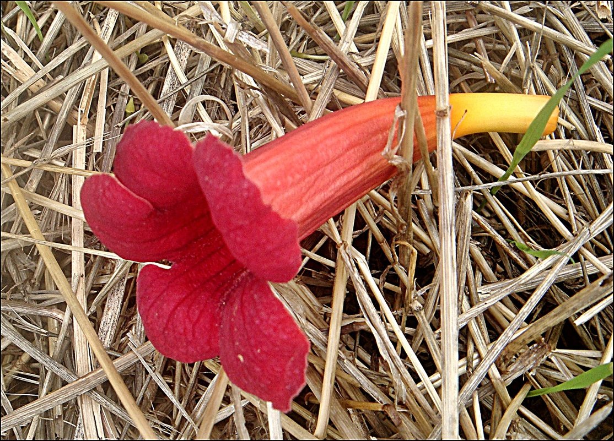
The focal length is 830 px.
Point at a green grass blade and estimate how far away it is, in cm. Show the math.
Position in the image: (537, 251)
Edges: (510, 242), (572, 259)
Span in the image = sqrt((572 - 510)**2 + (259 - 242)**2) = 64 px
True span ~ 1.1 cm
Depth = focal length * true span / span in the image = 830 * 1.1 / 64 = 14.3 cm
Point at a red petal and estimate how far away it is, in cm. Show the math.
Position in the image: (246, 214)
Edges: (199, 142), (288, 279)
Span in the image = sqrt((288 - 199)**2 + (279 - 142)**2) = 163 px
True span ~ 2.2 cm
Depth = focal length * true span / span in the image = 830 * 2.2 / 163 = 11.2 cm
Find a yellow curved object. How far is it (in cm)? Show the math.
Position in the image: (496, 113)
Edges: (451, 113), (558, 113)
Span in the image = 558 - 451 = 107 px
True span ~ 1.9 cm
Depth = focal length * true span / span in the image = 830 * 1.9 / 107 = 14.7 cm
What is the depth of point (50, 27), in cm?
17.2
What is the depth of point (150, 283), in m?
0.133
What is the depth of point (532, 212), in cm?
16.7
